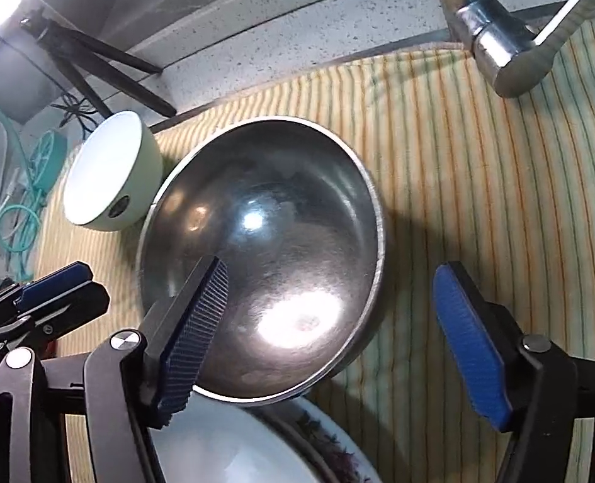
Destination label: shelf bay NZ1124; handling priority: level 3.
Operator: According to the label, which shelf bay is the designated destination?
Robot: Shelf bay NZ1124
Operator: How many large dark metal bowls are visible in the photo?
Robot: One bowl
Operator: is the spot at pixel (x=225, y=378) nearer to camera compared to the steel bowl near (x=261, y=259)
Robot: yep
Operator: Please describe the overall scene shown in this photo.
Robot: A shiny metal bowl rests on a striped cloth, with a pale bowl beside it and pale, rounded dishware in front of it. Black gripper fingers with ridged blue pads reach in from the lower part of the view. A black-legged stand and a speckled pale surface are visible in the background.
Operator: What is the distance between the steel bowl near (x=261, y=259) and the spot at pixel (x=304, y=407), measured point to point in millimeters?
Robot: Estimated: 87 millimeters.
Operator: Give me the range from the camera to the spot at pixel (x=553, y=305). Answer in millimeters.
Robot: I'd say 166 millimeters.
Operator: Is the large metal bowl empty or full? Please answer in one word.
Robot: Empty
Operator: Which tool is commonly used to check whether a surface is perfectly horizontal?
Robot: A spirit level
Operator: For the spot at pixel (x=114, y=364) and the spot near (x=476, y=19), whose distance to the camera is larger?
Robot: The spot near (x=476, y=19), by depth.
